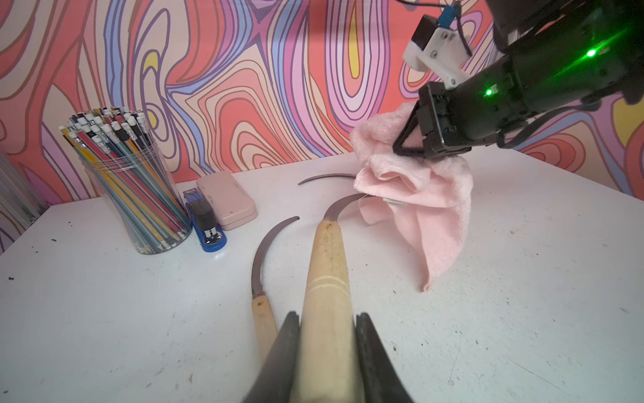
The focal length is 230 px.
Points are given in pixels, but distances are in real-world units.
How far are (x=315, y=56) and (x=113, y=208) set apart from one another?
48.4 centimetres

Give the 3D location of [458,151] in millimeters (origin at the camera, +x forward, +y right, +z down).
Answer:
(252, 151, -48)

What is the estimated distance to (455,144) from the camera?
0.226 m

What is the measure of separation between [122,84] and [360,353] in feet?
1.995

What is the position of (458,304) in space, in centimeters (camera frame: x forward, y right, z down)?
(28.1, 16.8, 12.4)

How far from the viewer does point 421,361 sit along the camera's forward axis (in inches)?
9.14

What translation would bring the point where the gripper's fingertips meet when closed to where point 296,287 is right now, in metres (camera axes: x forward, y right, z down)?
(0.207, -0.037, 0.062)

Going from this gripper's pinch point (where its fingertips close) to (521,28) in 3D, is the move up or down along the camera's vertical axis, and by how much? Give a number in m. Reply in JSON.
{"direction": "up", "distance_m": 0.174}

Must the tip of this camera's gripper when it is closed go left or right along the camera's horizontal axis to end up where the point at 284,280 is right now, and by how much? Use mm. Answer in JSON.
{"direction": "left", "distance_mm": 53}

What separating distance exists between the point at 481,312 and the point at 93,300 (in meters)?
0.490

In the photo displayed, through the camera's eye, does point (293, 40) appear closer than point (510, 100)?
No

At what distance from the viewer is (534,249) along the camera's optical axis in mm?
347

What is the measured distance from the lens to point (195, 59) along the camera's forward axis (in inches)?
18.25

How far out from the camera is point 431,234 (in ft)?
0.941

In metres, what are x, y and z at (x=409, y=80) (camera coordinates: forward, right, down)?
(0.642, 0.245, -0.312)

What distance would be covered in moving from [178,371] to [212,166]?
437 mm

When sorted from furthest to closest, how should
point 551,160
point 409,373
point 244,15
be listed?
point 551,160 → point 244,15 → point 409,373

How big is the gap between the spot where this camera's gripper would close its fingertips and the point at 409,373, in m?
0.192

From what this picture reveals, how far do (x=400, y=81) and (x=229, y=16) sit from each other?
1.469ft

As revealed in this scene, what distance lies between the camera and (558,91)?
0.167 m

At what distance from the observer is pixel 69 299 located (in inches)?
11.60

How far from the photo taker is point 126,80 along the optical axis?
443 mm

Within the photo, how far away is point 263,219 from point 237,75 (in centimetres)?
31.5

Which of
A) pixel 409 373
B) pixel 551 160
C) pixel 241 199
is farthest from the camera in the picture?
pixel 551 160

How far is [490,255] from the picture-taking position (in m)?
0.339

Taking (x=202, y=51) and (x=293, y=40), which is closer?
(x=202, y=51)

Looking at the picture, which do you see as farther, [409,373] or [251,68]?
[251,68]
